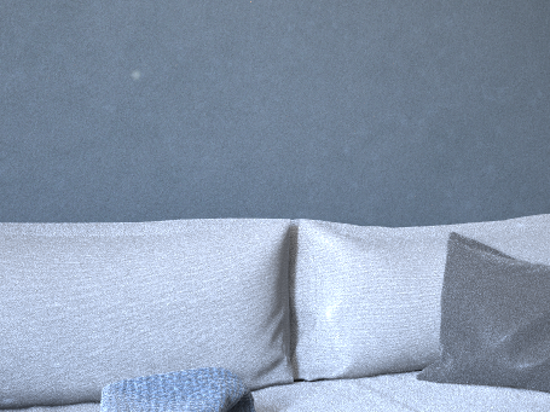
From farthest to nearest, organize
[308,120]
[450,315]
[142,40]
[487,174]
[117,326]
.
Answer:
1. [487,174]
2. [308,120]
3. [142,40]
4. [450,315]
5. [117,326]

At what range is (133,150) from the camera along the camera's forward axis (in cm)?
263

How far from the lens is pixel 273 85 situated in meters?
2.76

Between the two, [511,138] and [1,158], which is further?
[511,138]

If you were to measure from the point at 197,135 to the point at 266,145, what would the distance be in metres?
0.19

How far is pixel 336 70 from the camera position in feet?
9.28

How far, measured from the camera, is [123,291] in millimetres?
2244

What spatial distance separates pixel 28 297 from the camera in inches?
85.3

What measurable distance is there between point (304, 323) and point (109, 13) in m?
0.87

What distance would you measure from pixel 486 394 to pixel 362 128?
0.86 meters

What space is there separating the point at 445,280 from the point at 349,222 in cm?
45

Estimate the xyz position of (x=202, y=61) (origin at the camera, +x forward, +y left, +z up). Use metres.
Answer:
(2.69, 0.18, 0.36)

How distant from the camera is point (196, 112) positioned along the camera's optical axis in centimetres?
269

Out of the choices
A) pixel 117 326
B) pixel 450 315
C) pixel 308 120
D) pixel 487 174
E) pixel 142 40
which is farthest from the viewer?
pixel 487 174

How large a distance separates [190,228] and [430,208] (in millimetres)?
844

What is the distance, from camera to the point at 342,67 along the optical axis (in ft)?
9.31

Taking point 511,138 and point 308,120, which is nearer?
point 308,120

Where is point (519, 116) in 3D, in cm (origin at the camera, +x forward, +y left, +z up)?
(307, -71, 26)

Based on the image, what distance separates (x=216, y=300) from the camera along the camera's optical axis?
2.33 m

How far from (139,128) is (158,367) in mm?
650

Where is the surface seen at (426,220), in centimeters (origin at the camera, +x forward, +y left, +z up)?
(297, -42, -4)

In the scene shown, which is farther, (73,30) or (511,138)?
(511,138)

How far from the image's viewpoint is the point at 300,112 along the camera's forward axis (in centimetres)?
280
